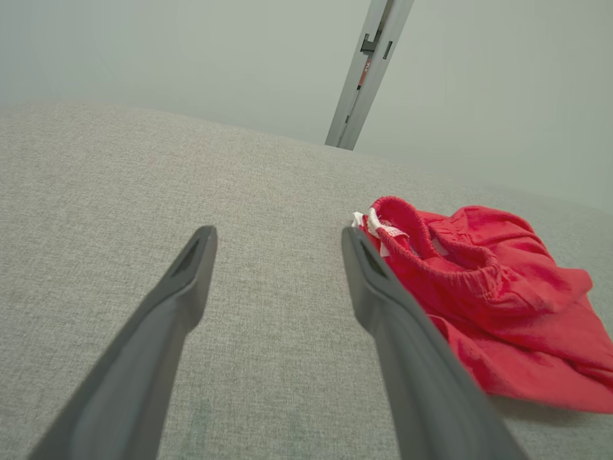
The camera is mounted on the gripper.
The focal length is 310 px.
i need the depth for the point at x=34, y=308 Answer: 15.7 centimeters
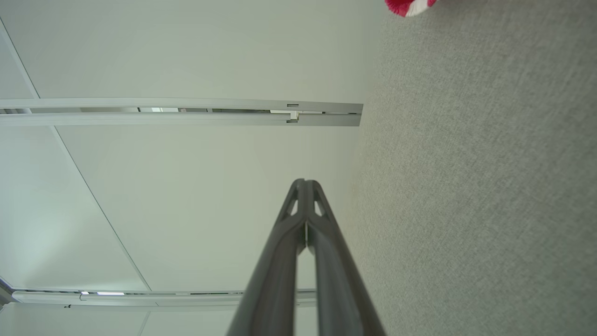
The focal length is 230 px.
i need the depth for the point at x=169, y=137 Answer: 53.3 centimeters
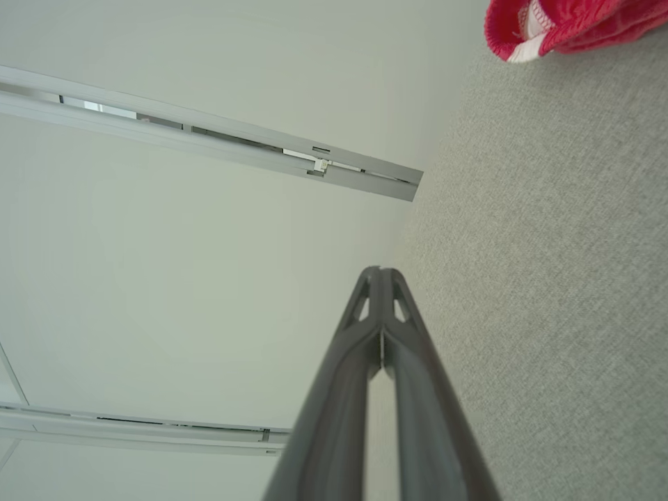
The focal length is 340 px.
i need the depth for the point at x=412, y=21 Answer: 48.6 centimeters
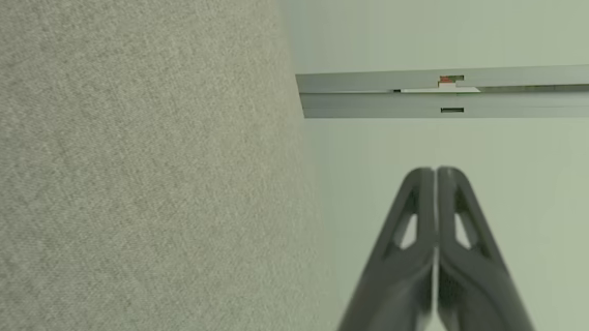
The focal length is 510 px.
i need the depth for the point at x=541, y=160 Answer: 72.8 centimeters
